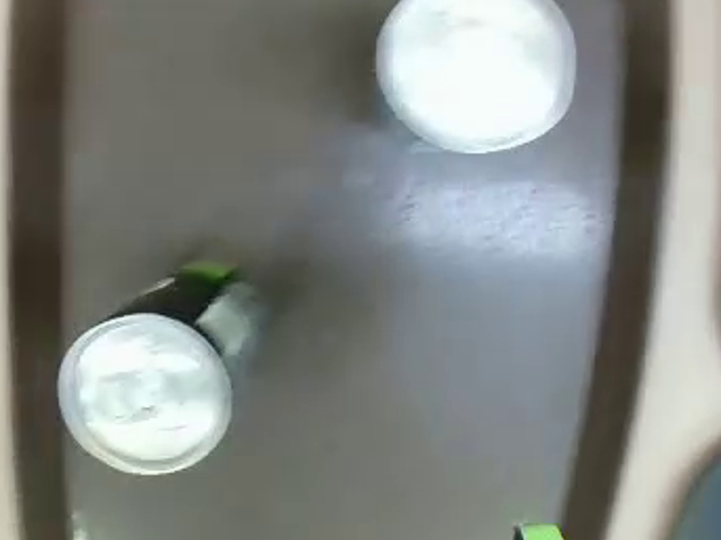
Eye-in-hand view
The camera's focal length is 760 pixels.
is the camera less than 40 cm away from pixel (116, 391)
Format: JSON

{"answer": true}

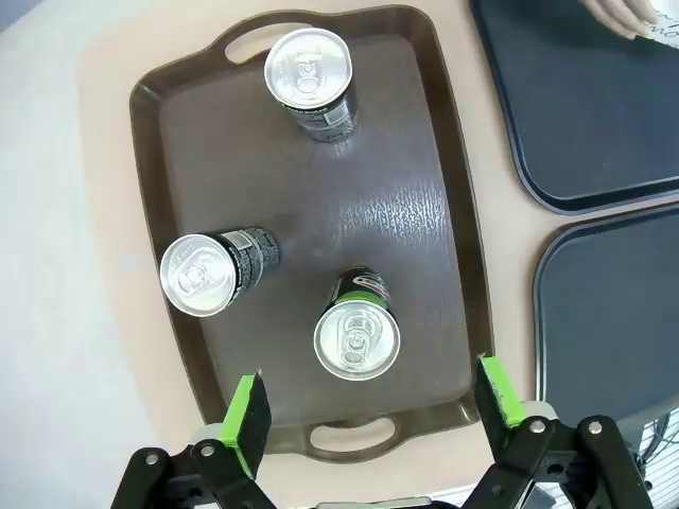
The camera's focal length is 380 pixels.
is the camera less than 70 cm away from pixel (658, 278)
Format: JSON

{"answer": true}

